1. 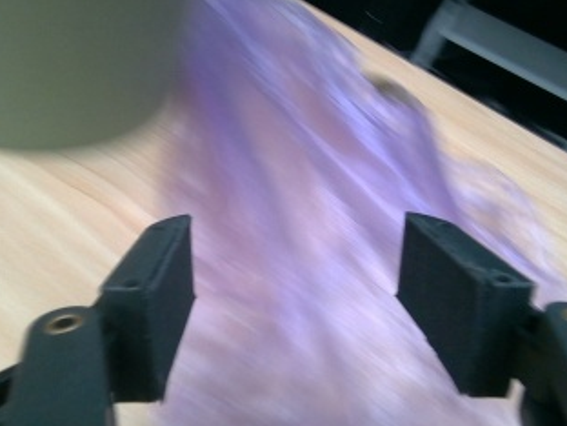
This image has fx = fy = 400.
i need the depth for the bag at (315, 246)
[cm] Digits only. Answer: 23.5
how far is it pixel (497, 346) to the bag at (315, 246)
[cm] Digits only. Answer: 16.2
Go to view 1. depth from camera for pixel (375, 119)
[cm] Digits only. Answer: 34.7
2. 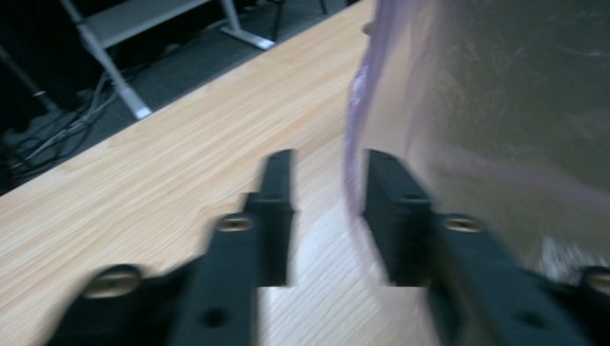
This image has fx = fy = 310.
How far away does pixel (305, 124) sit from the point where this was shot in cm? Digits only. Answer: 30.2
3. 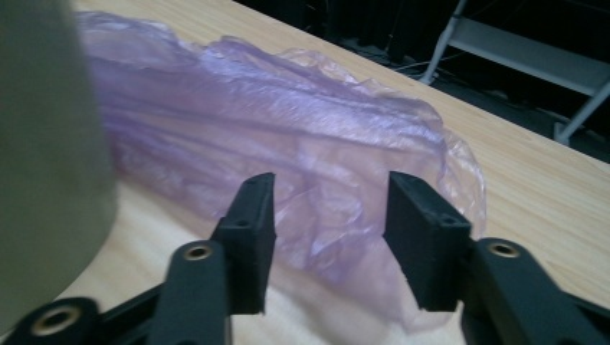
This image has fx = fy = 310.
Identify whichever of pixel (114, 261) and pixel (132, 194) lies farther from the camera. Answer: pixel (132, 194)
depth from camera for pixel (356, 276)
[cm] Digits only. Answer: 19.0
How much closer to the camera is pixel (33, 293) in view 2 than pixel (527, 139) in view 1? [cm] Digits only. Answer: 18.4
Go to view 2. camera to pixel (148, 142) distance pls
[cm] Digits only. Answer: 32.0
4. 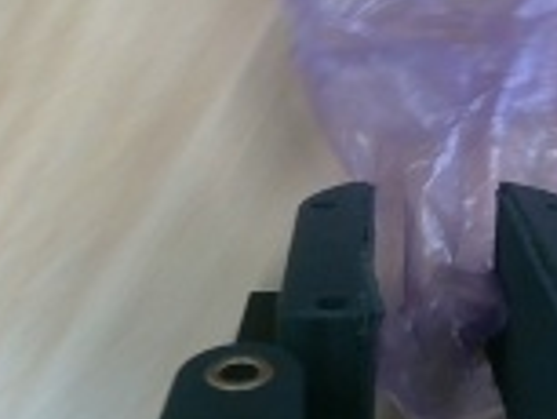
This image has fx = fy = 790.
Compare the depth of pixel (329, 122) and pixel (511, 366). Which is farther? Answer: pixel (329, 122)
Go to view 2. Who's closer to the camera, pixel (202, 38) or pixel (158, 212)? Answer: pixel (158, 212)
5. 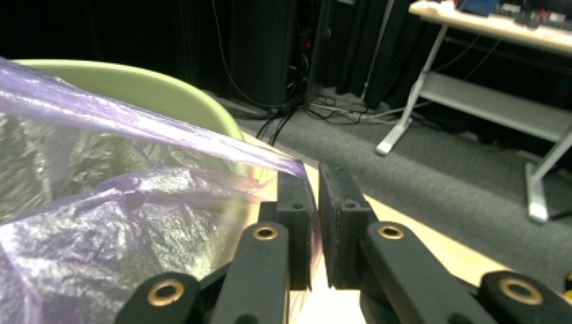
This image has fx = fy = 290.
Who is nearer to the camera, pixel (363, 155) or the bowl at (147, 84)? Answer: bowl at (147, 84)
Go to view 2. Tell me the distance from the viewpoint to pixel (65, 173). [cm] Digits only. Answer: 30.7
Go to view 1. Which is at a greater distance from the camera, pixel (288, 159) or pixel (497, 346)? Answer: pixel (288, 159)
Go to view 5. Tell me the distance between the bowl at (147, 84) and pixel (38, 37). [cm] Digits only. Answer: 127.5
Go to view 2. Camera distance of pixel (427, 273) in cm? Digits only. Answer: 8.0
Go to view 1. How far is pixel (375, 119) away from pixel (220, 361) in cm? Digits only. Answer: 25.0
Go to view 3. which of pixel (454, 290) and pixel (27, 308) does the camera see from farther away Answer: pixel (27, 308)
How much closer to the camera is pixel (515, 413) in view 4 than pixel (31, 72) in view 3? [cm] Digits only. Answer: 3.0
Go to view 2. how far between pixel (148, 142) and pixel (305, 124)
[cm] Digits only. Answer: 16.3
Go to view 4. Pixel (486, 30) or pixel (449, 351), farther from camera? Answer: pixel (486, 30)
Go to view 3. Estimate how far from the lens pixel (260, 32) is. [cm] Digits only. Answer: 43.3
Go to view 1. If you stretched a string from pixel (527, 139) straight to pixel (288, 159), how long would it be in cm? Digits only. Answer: 27.5
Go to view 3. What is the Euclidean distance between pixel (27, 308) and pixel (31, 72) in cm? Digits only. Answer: 11.2
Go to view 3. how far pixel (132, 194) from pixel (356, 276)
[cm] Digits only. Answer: 15.7
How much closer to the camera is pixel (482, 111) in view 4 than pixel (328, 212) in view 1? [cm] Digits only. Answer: 14.8
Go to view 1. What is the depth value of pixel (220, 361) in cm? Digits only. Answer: 17.6
